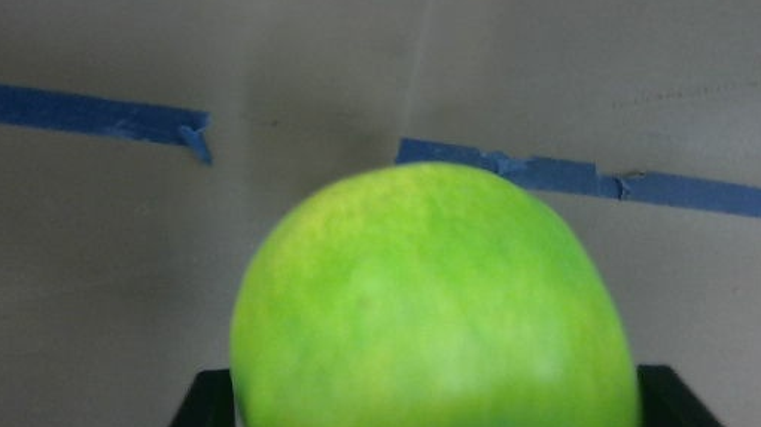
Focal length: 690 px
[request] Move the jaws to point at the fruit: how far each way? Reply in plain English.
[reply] Before approaching the fruit, the arm must first move 0.1 inches left and 0.8 inches up.
